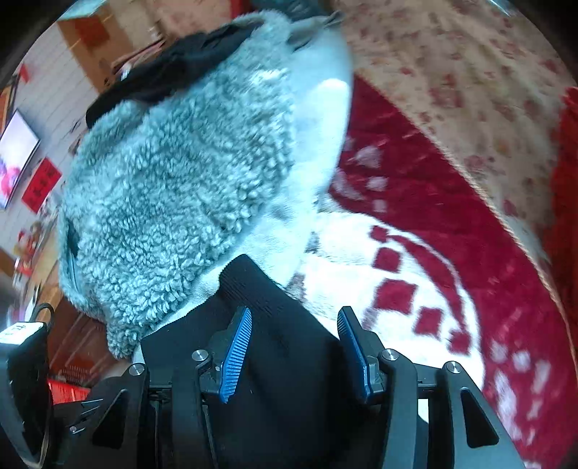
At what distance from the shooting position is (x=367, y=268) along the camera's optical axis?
16.4 centimetres

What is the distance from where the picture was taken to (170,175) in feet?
0.491

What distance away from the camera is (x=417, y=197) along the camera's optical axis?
181 millimetres

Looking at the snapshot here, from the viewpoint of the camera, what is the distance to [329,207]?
207 mm

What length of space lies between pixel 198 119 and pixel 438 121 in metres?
0.316

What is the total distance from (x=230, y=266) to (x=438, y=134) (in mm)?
321

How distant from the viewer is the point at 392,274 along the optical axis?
6.13 inches

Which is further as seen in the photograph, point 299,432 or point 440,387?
point 299,432

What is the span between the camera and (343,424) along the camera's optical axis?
8.5 cm

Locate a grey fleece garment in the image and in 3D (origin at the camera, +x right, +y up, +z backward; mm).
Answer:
(181, 188), at (-87, 54, -157)

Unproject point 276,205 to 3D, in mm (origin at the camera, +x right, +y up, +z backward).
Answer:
(-11, 41, -176)

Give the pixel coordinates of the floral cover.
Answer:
(452, 72)

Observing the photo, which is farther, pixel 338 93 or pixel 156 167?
pixel 338 93

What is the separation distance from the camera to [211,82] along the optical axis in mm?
141

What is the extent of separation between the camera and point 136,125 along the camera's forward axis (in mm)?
138

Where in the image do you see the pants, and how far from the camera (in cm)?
(282, 379), 10.4 cm

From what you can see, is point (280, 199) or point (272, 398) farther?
point (280, 199)

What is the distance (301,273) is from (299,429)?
0.375 feet

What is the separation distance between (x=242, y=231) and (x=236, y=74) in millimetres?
150

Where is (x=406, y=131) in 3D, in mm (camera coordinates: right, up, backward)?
(124, 133, -188)
